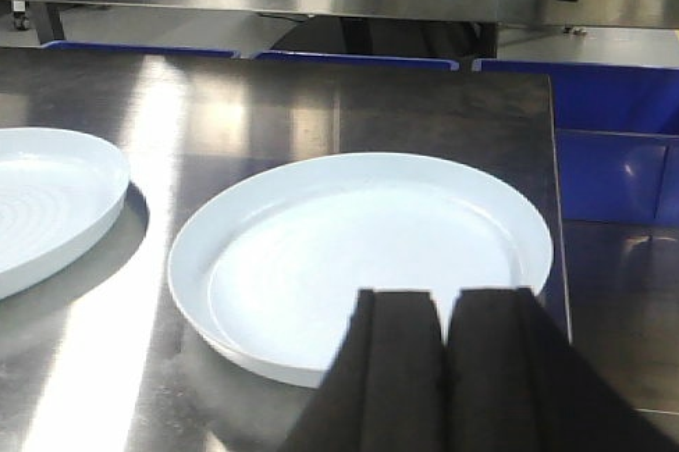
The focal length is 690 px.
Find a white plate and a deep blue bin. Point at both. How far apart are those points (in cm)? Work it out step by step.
White plate: pixel (272, 263), depth ~ 35.2 cm
Deep blue bin: pixel (656, 142), depth ~ 108.8 cm
Difference across the image ~ 43.2 cm
Depth difference = 108.8 - 35.2 = 73.6 cm
Distance = sqrt(difference across the image**2 + depth difference**2) = sqrt(43.2**2 + 73.6**2) = 85.3 cm
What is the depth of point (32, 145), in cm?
44.7
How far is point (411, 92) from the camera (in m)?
0.566
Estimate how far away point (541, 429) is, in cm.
8.0
